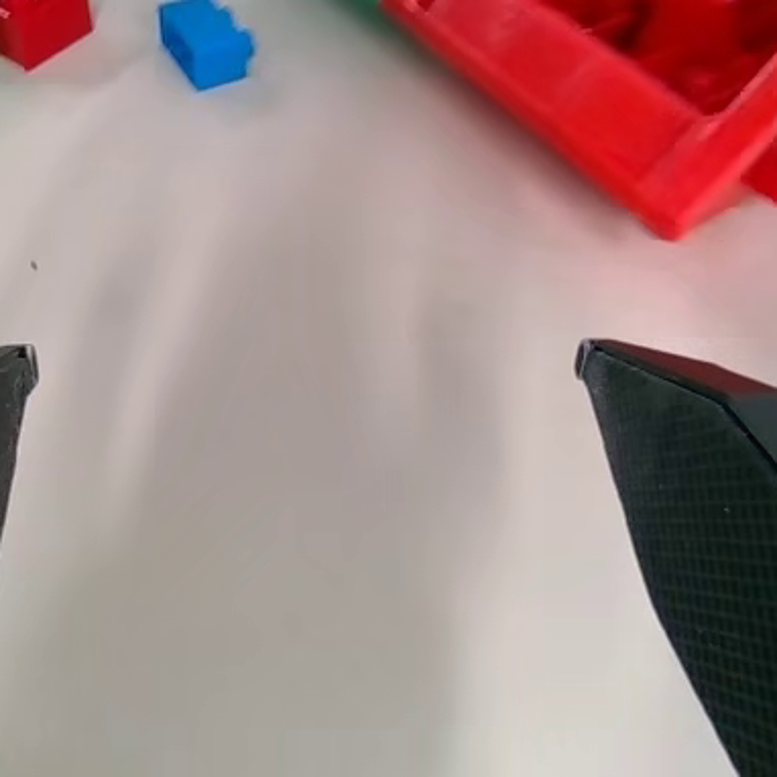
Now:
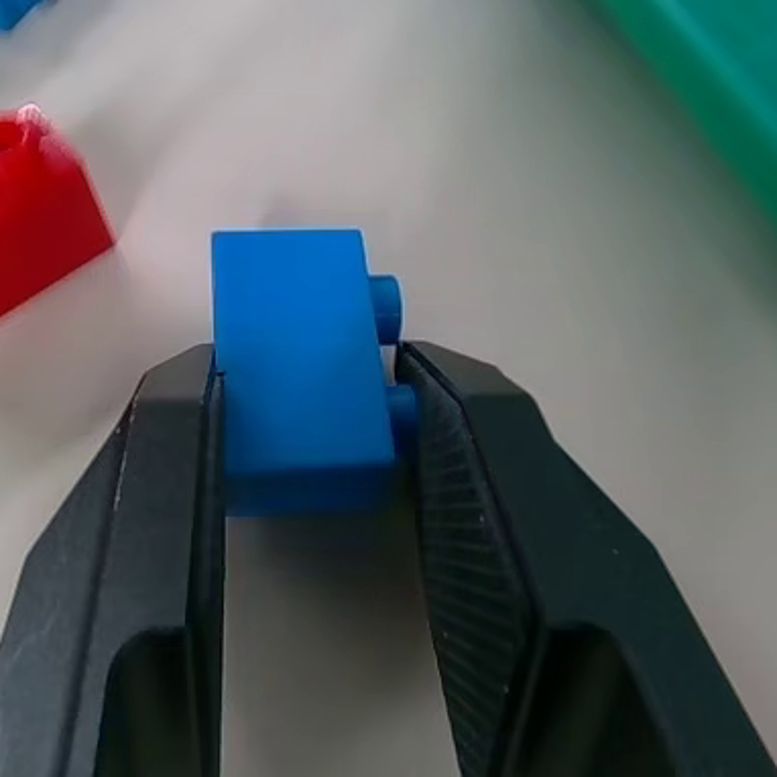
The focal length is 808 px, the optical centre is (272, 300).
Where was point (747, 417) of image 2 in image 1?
[347, 48]
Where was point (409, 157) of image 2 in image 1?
out of view
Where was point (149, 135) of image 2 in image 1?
out of view
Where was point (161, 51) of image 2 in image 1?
out of view
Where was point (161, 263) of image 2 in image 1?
[116, 35]
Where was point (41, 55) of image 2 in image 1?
out of view
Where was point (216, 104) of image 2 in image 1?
out of view
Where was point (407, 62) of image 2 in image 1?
out of view
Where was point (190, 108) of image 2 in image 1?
out of view
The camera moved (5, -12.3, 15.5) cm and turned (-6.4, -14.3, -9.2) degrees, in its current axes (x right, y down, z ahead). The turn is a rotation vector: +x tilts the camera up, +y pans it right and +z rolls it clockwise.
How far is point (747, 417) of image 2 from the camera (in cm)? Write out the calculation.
In image 1: (347, 48)
Lens distortion: small
Corrected for the turn = (347, 48) rotated by (6.4, 14.3, 9.2) degrees = (620, -41)
Disparity in y = -41 − 417 = -458 px
Pixels from centre = -41 − 300 = -341 px
Depth = (focal length × move down − pixels from centre × move ahead) / disparity = (808 × (-12.3) − (-341) × 15.5) / (-458) = (-9938.4 − (-5285.5)) / (-458) = -4652.9 / (-458) = 10.2 cm
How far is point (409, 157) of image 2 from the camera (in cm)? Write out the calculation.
In image 1: out of view, so can't triangulate
Depth ≈ 12.8 cm
